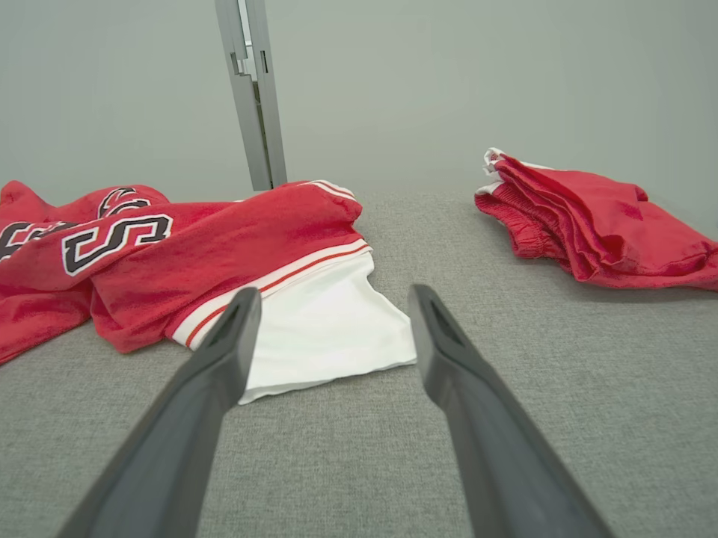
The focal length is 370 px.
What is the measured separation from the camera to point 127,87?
636 mm

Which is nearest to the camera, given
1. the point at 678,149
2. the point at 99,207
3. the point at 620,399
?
the point at 620,399

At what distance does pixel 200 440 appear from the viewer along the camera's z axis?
0.065 meters

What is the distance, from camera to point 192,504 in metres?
0.061

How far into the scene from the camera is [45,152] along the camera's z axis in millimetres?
697

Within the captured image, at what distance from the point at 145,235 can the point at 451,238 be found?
0.243 m

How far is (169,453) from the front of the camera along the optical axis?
0.190 ft

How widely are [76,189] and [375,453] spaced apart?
0.883m

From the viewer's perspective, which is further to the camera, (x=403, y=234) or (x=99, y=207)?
(x=403, y=234)

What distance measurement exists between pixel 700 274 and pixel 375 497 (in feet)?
0.845

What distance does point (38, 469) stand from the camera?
0.168 metres

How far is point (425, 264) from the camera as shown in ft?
0.989

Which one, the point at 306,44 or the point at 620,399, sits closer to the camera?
the point at 620,399

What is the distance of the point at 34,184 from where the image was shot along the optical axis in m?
0.736

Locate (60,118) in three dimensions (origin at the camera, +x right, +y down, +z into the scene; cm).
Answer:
(-59.0, -30.0, 65.9)

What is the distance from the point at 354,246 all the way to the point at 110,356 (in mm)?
189

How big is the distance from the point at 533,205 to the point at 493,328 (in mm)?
119

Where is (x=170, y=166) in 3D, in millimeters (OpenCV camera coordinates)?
(-391, -214, 727)

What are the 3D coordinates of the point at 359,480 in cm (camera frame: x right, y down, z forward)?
(0.0, 10.0, 17.4)

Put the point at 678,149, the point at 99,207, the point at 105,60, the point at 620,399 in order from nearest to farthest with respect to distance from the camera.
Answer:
1. the point at 620,399
2. the point at 99,207
3. the point at 105,60
4. the point at 678,149

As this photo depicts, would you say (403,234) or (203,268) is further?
(403,234)

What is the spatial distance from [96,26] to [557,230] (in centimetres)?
77.0

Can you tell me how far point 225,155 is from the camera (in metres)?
0.722
